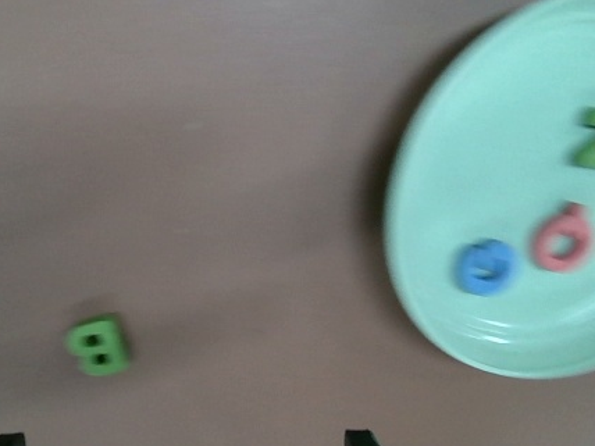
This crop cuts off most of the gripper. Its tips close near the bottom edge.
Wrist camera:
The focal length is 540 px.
Operator: Tell me how to nudge the arm so it's aiming right at the green plate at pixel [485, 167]. Round it.
Robot: Right: 6 inches, then up: 3 inches.
Operator: how far till the fingertips are even with the green plate
Round it.
Robot: Approx. 5 inches.
